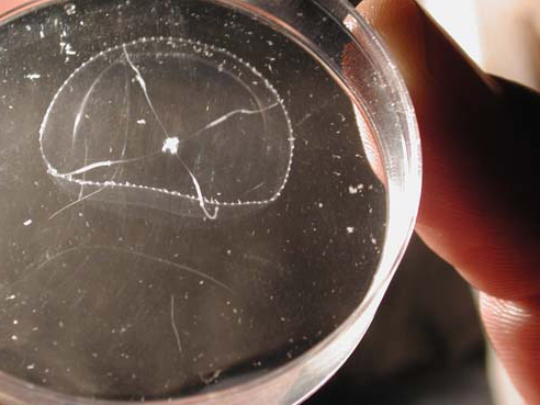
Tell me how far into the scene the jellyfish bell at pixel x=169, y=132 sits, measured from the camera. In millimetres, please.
Roughly 130 mm.
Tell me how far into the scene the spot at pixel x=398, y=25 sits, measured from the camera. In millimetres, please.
Roughly 140 mm.
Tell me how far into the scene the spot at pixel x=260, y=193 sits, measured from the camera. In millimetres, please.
Roughly 126 mm.
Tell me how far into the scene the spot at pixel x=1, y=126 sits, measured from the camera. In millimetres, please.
Roughly 129 mm.
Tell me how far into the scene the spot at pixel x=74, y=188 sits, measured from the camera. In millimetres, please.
Roughly 126 mm.
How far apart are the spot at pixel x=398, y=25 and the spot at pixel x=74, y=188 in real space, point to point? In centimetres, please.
Roughly 4 cm.
